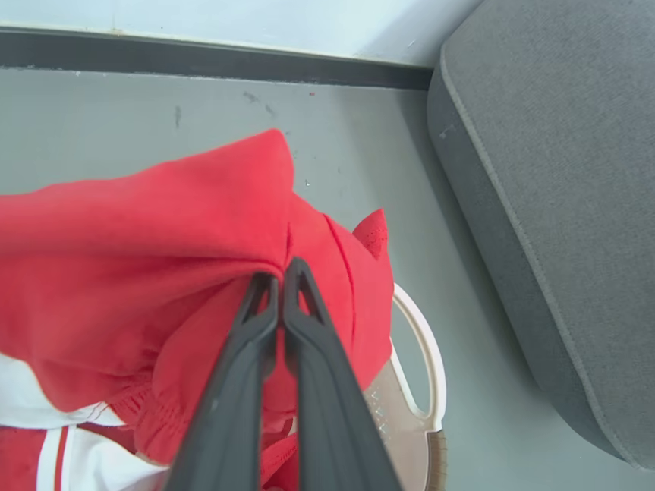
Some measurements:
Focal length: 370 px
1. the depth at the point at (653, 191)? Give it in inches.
Depth: 14.3 inches.
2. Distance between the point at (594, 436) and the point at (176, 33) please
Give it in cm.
Looks like 67.3 centimeters.
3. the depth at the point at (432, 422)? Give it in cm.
Its depth is about 26.9 centimeters.
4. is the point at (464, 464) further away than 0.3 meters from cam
Yes
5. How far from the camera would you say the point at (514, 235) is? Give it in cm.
About 47.0 centimeters from the camera.
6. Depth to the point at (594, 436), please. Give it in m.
Somewhere near 0.440 meters.
